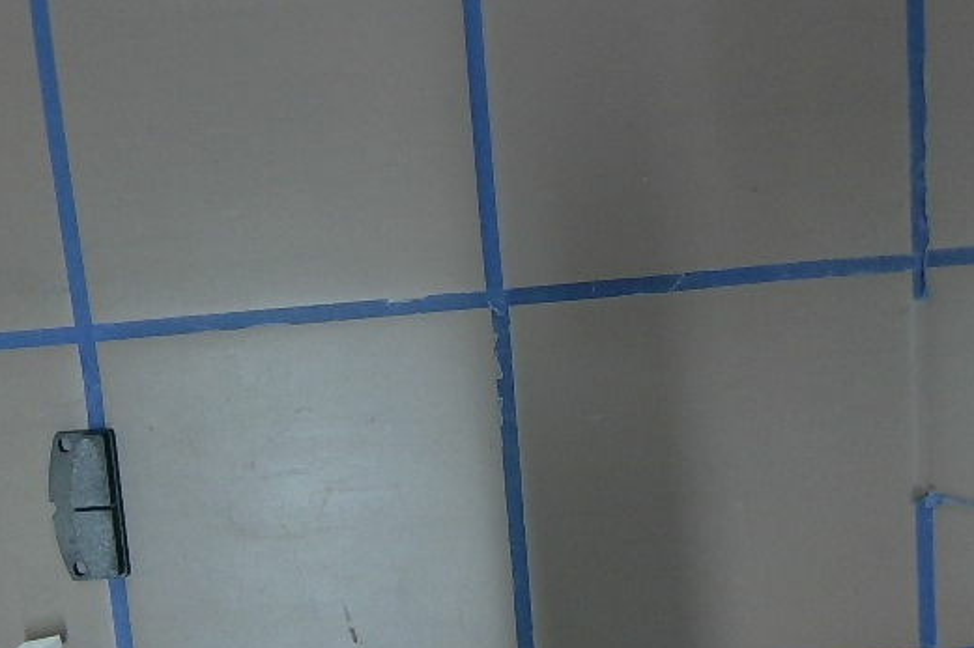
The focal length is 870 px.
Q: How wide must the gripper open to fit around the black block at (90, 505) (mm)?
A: 41
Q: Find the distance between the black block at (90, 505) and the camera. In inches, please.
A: 20.2
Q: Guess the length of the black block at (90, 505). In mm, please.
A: 90
